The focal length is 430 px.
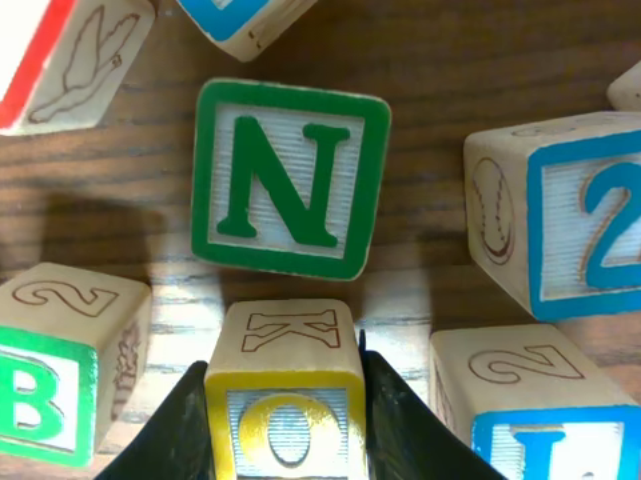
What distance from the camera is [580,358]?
0.314 ft

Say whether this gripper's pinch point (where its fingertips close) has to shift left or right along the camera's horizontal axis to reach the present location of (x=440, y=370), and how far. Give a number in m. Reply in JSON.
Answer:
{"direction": "right", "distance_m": 0.037}

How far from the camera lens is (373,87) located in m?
0.09

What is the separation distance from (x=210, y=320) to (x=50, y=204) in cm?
4.8

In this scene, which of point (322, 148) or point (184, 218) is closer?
point (322, 148)

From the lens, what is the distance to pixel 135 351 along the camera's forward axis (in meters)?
0.10

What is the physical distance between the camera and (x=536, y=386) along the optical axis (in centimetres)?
8.8

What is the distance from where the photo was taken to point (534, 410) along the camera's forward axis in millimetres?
82

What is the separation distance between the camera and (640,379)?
0.381 ft

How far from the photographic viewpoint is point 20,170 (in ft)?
0.31

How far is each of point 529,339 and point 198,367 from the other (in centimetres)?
7.5

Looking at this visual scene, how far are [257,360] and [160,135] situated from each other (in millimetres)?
54

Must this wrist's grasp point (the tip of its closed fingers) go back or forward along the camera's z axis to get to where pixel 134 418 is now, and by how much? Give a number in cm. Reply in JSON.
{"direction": "forward", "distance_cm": 2.2}

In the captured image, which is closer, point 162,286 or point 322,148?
point 322,148

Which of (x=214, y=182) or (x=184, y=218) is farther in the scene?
(x=184, y=218)

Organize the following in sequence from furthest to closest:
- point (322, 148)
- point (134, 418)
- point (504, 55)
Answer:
point (134, 418) → point (504, 55) → point (322, 148)

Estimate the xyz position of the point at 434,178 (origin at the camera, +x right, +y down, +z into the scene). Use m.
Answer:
(0.025, -0.014, 0.099)

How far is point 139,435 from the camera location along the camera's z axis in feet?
0.21

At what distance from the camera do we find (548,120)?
9.5 centimetres

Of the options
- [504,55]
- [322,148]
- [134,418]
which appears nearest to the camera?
[322,148]

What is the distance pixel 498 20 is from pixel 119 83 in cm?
8.0

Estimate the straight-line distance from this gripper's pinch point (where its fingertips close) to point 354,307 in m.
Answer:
0.03

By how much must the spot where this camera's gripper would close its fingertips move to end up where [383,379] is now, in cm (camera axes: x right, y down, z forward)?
(2.2, -0.9, -1.2)

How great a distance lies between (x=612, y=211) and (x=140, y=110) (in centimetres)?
9.1

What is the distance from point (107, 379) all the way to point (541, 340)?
0.10 m

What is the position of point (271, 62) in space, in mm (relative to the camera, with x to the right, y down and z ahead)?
(-10, -38, 91)

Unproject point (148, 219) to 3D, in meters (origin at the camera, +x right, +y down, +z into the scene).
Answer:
(-0.041, -0.005, 0.100)
